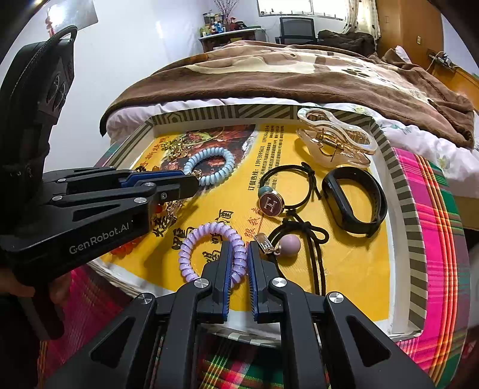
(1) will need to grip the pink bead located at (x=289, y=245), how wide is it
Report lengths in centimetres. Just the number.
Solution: 1.5
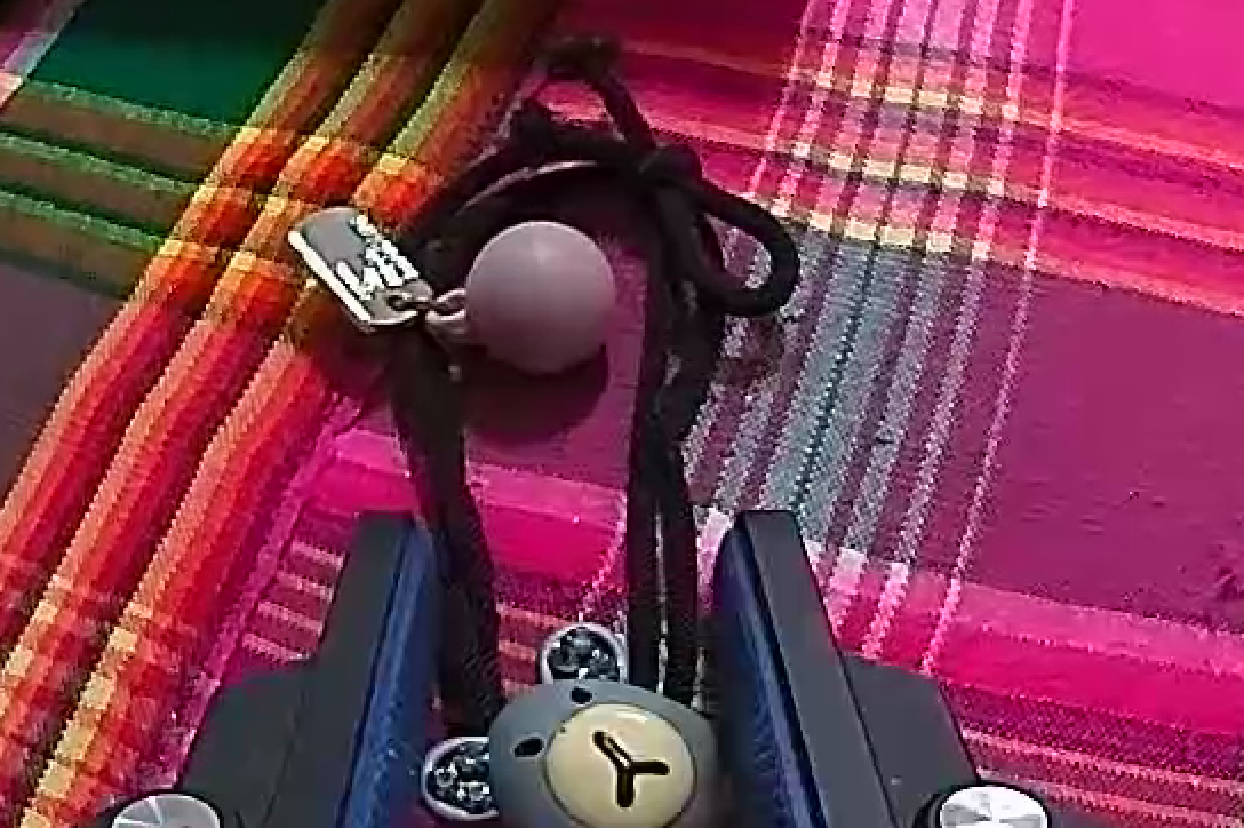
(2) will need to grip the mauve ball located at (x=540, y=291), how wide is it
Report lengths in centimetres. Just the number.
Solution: 1.6
